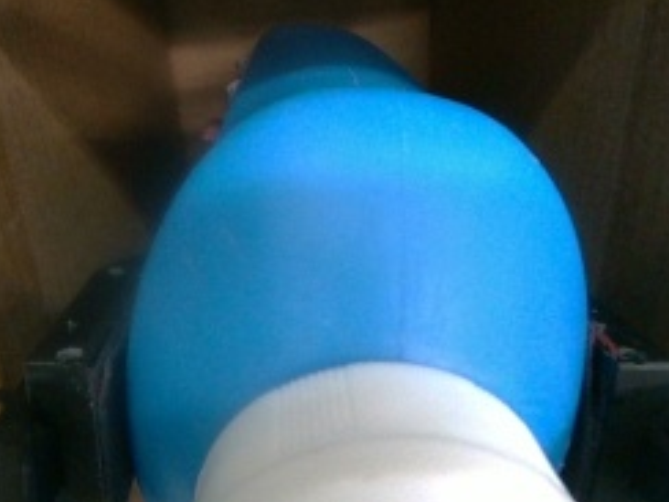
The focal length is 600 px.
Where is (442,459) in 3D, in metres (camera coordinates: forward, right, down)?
(0.053, 0.009, 0.018)

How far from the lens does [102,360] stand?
0.070m

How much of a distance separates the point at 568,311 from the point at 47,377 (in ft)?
0.206

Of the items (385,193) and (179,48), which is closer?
(385,193)

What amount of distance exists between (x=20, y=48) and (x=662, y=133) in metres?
0.100

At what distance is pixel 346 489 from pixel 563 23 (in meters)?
0.105

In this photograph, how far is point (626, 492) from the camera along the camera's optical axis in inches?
3.14

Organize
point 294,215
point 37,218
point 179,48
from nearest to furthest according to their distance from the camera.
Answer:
point 294,215 < point 37,218 < point 179,48

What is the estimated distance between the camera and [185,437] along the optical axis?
2.74 inches

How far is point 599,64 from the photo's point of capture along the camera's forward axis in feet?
0.356

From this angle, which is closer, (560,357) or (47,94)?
(560,357)

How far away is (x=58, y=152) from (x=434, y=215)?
0.075 metres

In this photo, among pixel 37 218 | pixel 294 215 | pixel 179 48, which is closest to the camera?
pixel 294 215

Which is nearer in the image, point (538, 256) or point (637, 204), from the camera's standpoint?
point (538, 256)

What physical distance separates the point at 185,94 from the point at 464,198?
0.182 meters

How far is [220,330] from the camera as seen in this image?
67 mm

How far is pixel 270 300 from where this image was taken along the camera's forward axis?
6.6cm

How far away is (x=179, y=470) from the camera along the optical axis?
0.071 meters

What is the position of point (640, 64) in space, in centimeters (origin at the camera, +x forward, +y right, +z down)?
(9.6, 4.6, -2.8)

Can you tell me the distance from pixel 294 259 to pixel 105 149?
0.087m

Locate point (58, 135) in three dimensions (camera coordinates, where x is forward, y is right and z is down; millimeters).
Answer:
(107, -52, -22)

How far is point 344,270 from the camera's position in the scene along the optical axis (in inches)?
2.58

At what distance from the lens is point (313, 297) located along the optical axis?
65mm
